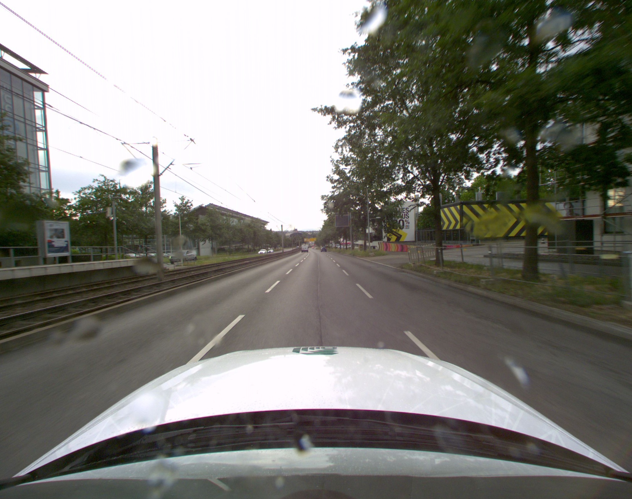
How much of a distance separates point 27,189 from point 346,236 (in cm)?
4624

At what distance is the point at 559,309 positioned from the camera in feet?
18.5

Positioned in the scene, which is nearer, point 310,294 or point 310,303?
point 310,303

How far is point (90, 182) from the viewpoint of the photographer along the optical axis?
3014 centimetres

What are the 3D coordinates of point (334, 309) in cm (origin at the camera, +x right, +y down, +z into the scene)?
(43, 140, 648)

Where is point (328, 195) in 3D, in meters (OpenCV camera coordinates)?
(1.64, -7.34, 36.91)

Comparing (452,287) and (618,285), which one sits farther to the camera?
(452,287)

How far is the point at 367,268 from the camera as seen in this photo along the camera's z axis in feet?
59.3

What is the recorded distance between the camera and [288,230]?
70129 mm

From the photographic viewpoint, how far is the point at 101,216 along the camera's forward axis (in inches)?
1151

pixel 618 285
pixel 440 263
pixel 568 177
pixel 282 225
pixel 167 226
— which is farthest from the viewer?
pixel 282 225

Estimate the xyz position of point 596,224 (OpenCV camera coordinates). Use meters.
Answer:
(16.43, -1.46, 16.24)

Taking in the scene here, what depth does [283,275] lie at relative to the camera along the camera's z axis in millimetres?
13903

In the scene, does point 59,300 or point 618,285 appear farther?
point 59,300

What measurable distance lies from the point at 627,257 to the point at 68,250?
2201 cm

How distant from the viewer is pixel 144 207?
3763 centimetres

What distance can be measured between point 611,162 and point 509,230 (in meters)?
40.1

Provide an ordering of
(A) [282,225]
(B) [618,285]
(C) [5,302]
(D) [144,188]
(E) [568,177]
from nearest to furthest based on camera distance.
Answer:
1. (B) [618,285]
2. (C) [5,302]
3. (E) [568,177]
4. (D) [144,188]
5. (A) [282,225]

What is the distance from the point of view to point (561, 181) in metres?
10.7

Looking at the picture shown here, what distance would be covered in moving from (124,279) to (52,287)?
9.85ft

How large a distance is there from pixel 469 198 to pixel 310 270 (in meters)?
54.9

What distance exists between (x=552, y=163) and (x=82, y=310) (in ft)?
57.7

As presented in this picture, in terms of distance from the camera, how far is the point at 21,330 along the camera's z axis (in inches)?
209
